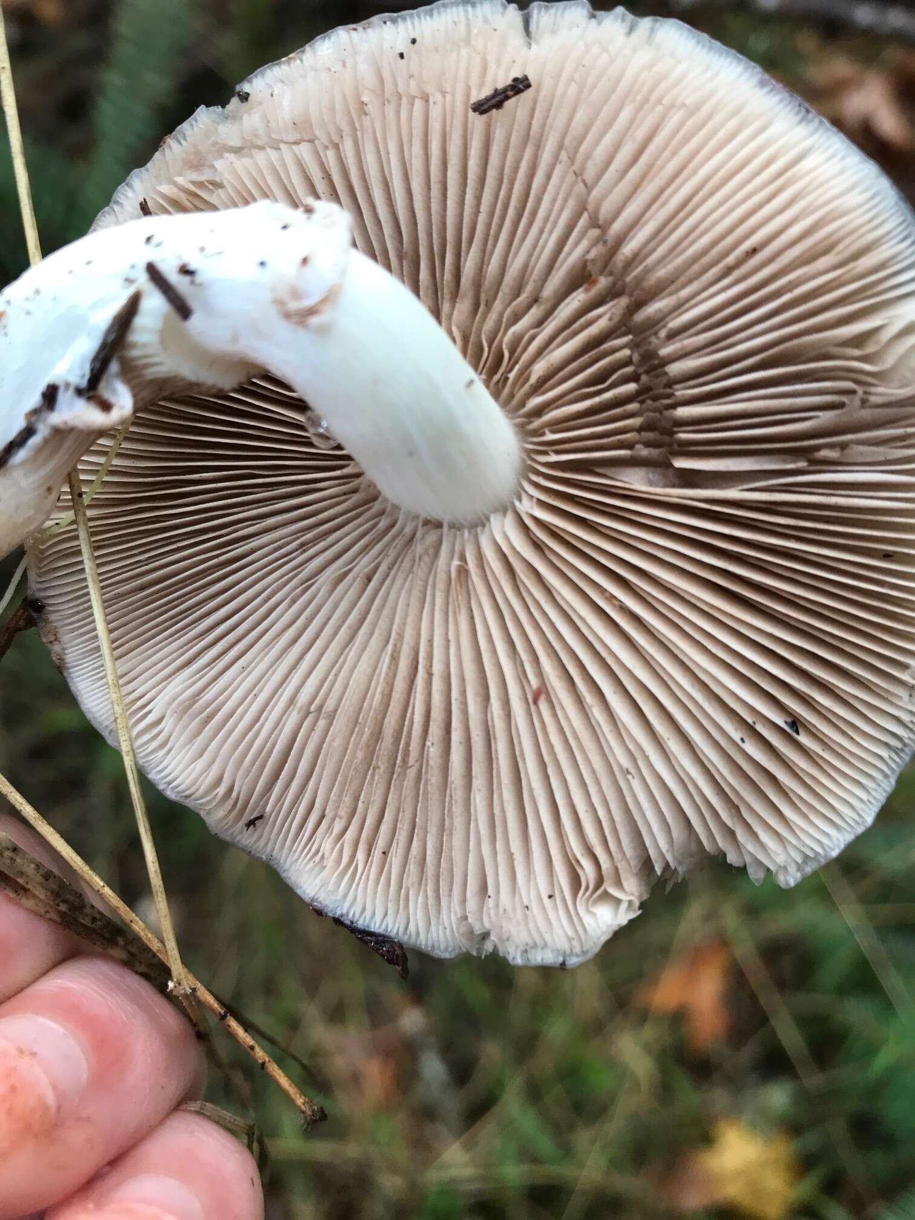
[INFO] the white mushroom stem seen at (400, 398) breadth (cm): 1.6
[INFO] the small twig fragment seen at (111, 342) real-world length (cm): 1.3
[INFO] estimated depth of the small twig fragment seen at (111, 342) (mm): 133
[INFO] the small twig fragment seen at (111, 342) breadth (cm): 0.2
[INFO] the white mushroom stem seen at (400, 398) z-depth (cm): 13.4
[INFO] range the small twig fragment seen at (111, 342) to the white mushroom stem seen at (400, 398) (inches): 1.2
